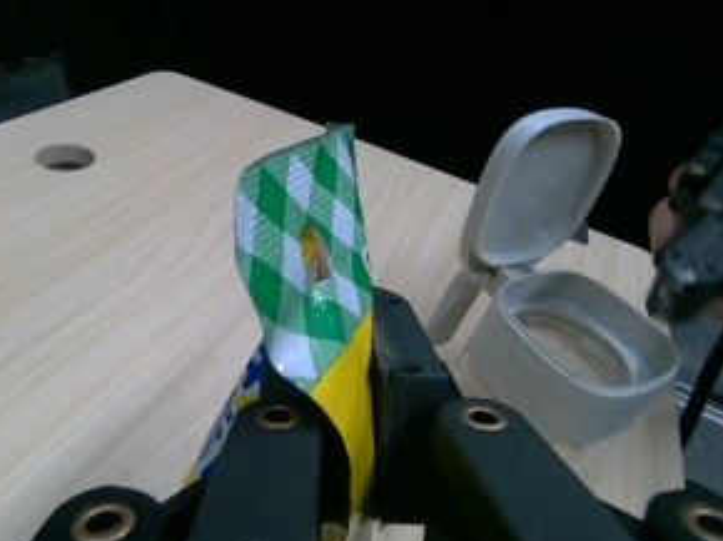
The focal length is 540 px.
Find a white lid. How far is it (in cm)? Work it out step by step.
Location: (549, 163)
Endpoints: (500, 265), (578, 109)
Apparent size = √((578 - 500)² + (265 - 109)²) = 174 px
Real size ≈ 7.7 cm
Depth = focal length · real size / apparent size = 540 · 7.7 / 174 = 23.9 cm
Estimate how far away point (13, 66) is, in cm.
229.0
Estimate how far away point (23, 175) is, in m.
0.446
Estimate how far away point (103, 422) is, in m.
0.284
